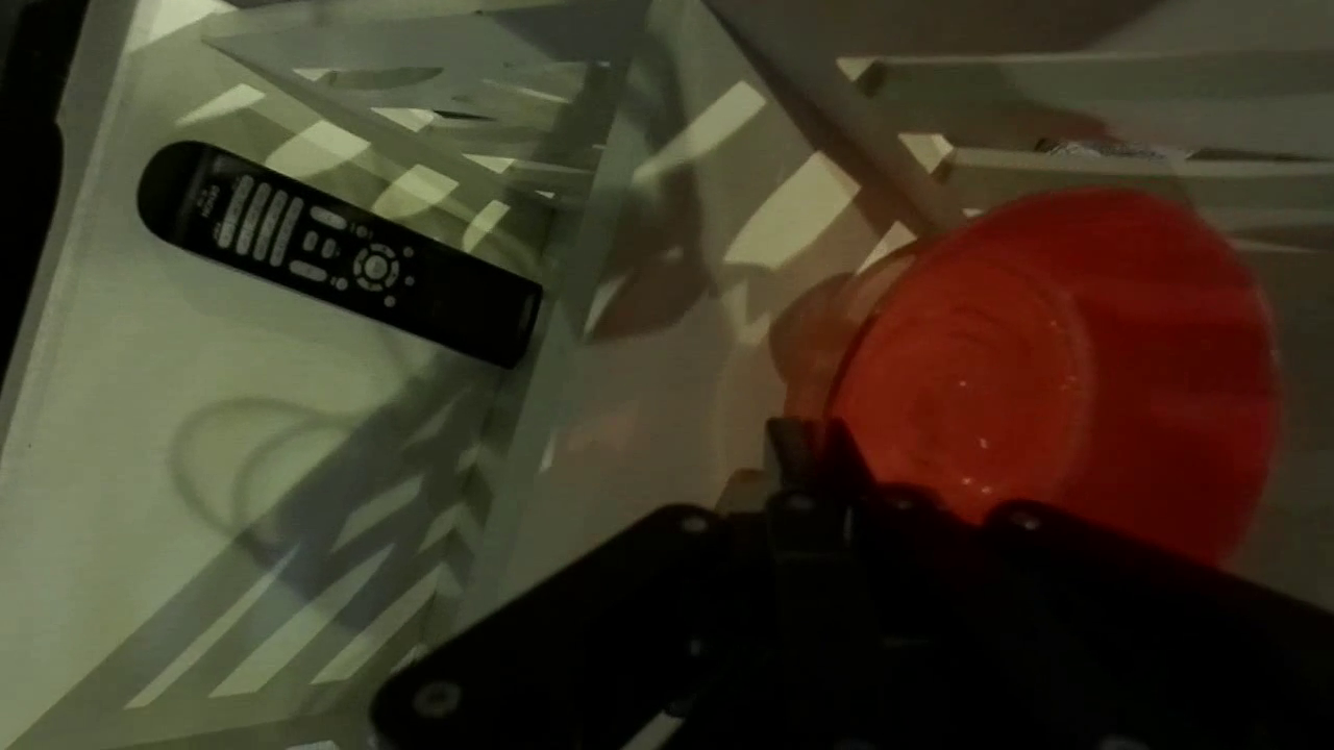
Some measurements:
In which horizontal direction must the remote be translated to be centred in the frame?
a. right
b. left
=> a.
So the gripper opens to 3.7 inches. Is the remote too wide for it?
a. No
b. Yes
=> a.
